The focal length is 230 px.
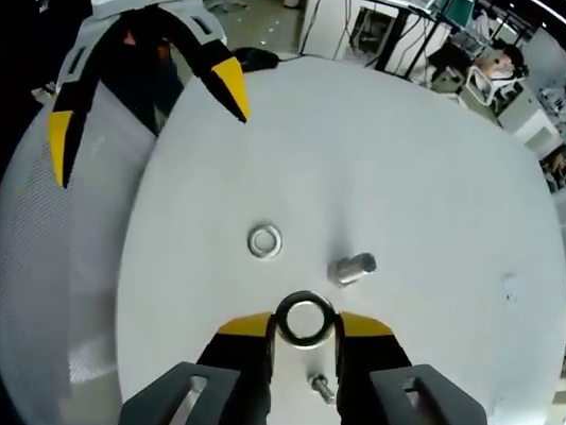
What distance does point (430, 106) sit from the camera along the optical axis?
0.371 meters

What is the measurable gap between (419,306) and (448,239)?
0.110 m

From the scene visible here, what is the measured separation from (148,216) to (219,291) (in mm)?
125

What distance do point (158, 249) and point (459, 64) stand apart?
7.536 ft

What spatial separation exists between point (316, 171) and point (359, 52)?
233.9 centimetres

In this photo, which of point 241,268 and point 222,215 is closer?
point 241,268

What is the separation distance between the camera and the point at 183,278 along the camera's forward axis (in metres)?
0.213

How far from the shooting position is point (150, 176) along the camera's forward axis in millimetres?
255

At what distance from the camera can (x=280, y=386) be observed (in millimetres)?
177

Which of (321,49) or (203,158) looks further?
(321,49)

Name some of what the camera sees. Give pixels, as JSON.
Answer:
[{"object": "grey metal ring washer", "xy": [303, 319]}]

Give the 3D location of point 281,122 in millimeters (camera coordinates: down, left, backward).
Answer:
(-127, 3, -302)

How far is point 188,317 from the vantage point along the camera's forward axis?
0.198m

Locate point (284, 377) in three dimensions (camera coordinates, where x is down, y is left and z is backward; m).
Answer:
(0.165, 0.002, -0.182)

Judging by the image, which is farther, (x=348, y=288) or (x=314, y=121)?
(x=314, y=121)

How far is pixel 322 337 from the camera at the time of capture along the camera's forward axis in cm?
11.7

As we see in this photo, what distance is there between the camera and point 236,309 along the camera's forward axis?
0.206 meters

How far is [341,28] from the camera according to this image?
134.5cm
